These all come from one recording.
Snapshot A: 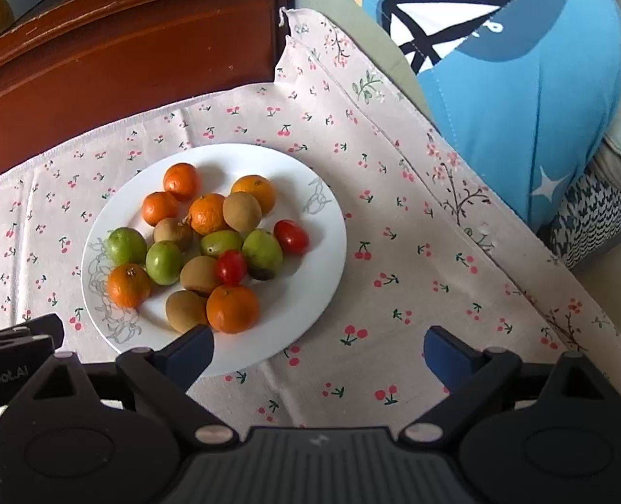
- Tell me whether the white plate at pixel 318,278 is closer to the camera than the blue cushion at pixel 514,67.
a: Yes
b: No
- b
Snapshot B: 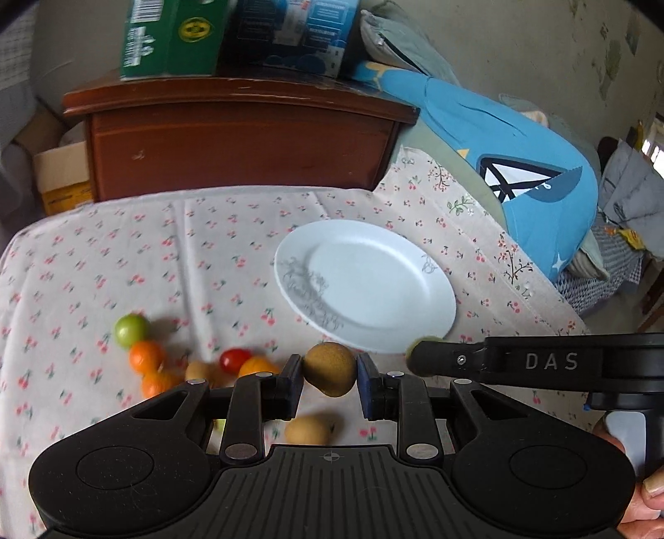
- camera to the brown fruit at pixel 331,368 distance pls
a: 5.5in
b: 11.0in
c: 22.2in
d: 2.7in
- a
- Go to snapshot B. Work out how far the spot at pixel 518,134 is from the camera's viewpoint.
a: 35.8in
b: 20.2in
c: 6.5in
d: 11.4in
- d
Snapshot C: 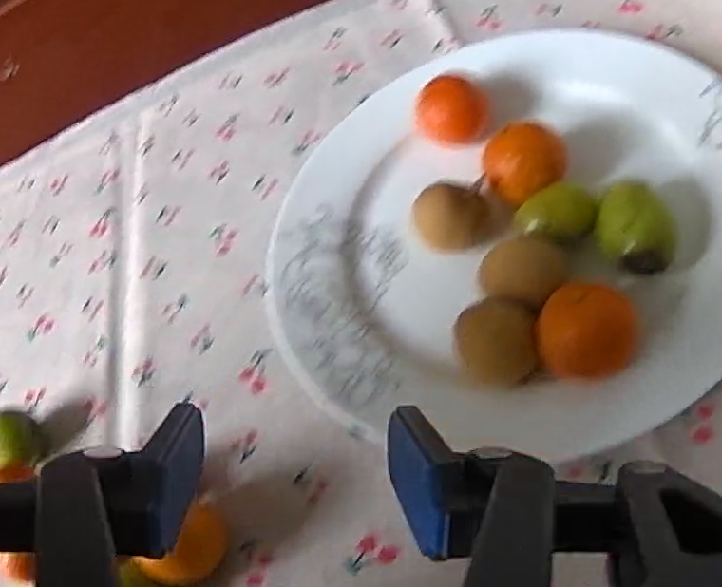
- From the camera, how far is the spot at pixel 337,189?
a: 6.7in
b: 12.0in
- b
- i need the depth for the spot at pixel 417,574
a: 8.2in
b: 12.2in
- a
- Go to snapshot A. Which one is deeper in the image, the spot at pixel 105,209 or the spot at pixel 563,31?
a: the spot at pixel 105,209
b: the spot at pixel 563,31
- a
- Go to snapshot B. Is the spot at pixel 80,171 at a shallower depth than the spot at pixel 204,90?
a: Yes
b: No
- b
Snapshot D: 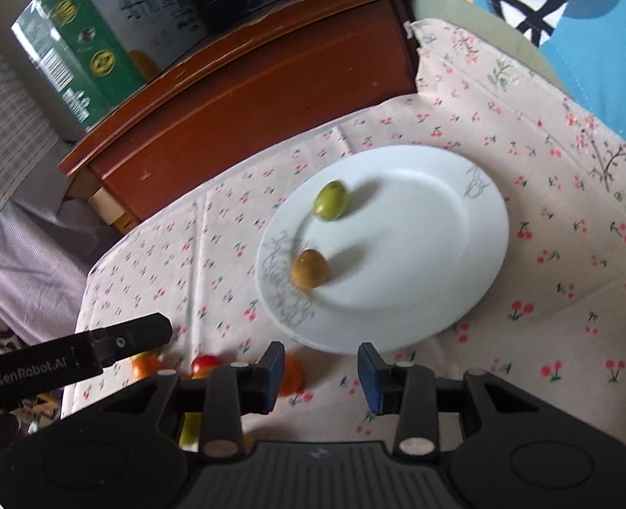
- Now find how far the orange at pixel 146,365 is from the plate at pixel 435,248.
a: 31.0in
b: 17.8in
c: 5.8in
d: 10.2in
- d
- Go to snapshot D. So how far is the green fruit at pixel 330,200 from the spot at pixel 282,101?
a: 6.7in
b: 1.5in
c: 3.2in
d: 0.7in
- a
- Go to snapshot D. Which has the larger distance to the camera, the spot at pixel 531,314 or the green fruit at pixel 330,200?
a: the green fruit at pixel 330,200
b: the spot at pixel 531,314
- a
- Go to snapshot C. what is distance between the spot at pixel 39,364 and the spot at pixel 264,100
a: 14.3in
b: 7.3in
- b
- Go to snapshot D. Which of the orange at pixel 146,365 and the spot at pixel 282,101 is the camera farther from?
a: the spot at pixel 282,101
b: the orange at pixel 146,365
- a
